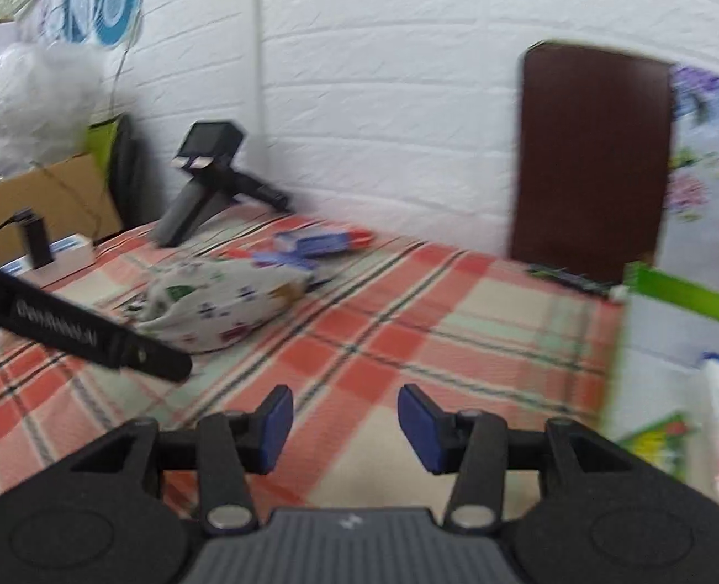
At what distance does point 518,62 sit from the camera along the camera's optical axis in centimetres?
36.5

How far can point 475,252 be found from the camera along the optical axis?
478mm

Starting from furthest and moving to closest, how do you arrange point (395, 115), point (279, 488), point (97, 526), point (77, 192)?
point (77, 192)
point (395, 115)
point (279, 488)
point (97, 526)

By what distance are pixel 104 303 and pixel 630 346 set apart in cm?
46.8

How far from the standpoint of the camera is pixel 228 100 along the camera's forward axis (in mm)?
580

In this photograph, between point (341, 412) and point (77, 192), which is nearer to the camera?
point (341, 412)

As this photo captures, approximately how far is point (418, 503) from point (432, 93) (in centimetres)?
41.7

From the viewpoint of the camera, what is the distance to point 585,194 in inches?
14.55

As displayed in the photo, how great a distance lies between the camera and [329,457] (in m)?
0.204

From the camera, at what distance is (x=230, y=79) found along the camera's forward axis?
1.838 ft

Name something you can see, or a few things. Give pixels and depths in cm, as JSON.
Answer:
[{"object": "patterned pouch", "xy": [225, 300], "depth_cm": 27.5}, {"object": "desk", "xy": [451, 317], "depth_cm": 32.8}]

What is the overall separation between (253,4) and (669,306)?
2.039 feet

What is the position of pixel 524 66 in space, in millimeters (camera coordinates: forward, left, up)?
(355, -171, 233)

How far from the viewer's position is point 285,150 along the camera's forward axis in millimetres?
567

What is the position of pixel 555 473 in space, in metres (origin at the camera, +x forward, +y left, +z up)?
(0.067, -0.038, -0.034)

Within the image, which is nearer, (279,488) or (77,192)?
(279,488)

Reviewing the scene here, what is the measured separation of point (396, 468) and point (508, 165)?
0.351 meters

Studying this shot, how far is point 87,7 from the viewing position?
69.1 cm
